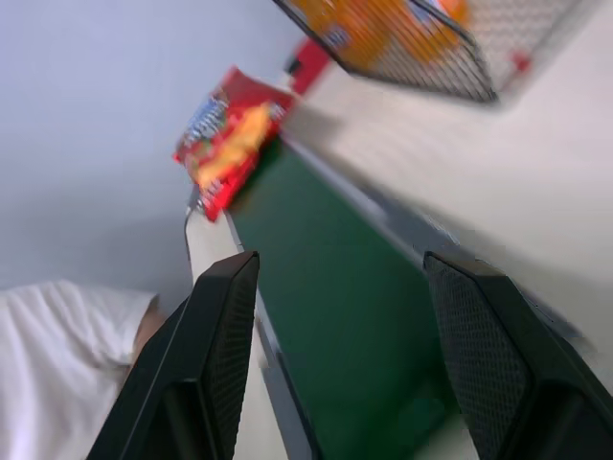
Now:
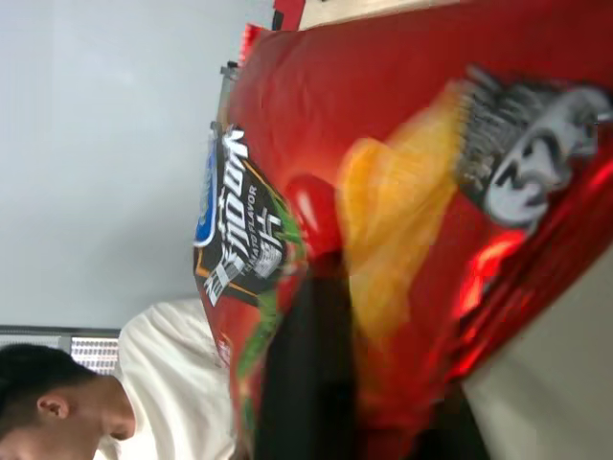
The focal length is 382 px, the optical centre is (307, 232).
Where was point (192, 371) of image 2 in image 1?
[70, 371]
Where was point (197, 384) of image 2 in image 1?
[71, 388]
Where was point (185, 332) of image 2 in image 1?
[79, 326]
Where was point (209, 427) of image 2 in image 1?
[66, 440]
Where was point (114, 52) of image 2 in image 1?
[116, 18]
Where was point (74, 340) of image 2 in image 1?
out of view
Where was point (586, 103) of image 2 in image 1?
out of view
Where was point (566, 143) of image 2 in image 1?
out of view
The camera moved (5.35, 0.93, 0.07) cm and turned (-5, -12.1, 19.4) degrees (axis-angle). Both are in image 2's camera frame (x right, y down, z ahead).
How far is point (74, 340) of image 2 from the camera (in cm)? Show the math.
In image 1: out of view, so can't triangulate
Depth ≈ 98.8 cm
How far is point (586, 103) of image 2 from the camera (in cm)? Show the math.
In image 1: out of view, so can't triangulate
Depth ≈ 7.1 cm
